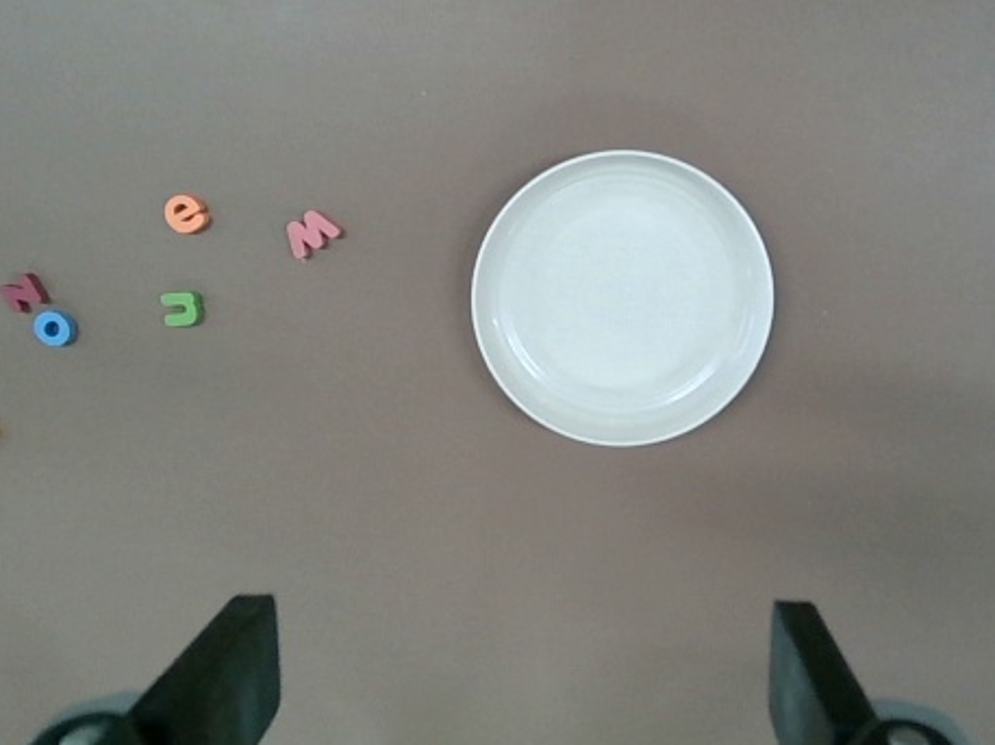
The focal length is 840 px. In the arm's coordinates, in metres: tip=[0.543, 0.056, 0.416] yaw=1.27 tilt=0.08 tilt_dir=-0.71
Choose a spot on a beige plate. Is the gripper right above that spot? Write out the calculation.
Beige plate: at (624, 298)
Going straight down, the gripper lands at: (583, 288)
Offset right in the picture ≈ 0.027 m
Offset up in the picture ≈ -0.007 m
Picture right, in the arm's axes = (cos(yaw), sin(yaw)) = (cos(1.27), sin(1.27)) = (0.296, 0.955)
Picture up, in the arm's axes = (-sin(yaw), cos(yaw)) = (-0.955, 0.296)
Move = offset right · picture right + offset up · picture up = 0.027 · (0.296, 0.955) + (-0.007) · (-0.955, 0.296) = (0.015, 0.024) m
New position = tip + move = (0.543, 0.056) + (0.015, 0.024) = (0.558, 0.080) m
Length of the move = √(0.015² + 0.024²) = 0.028 m
Lined up (within 0.02 m)? 0.028 ≥ 0.02, so no
